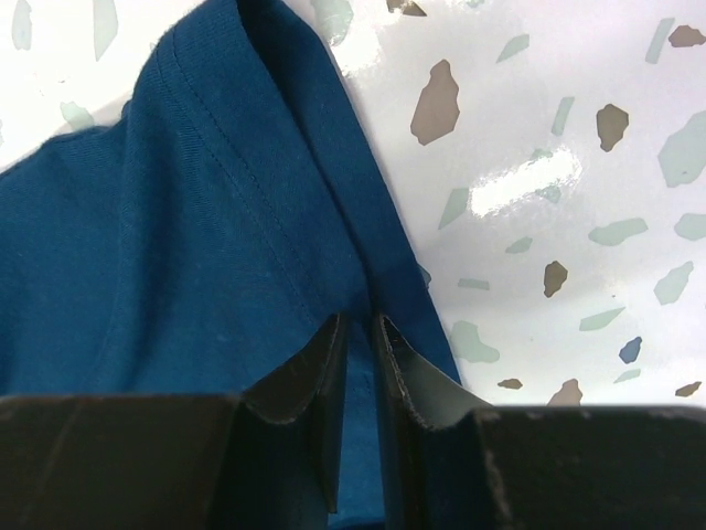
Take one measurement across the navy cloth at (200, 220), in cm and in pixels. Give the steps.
Physical span ≈ 14.2 cm
Edges: (34, 154), (436, 314)
Span in the image = √((436 - 34)² + (314 - 154)²) = 433 px
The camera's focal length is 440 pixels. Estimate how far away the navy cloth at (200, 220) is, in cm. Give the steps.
Depth = focal length × physical span / span in the image = 440 × 14.2 / 433 = 14.4 cm
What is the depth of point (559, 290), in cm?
14.4
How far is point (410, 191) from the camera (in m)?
0.14
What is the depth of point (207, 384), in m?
0.18
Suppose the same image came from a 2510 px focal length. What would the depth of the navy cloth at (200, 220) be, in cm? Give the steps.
Depth = focal length × physical span / span in the image = 2510 × 14.2 / 433 = 82.3 cm
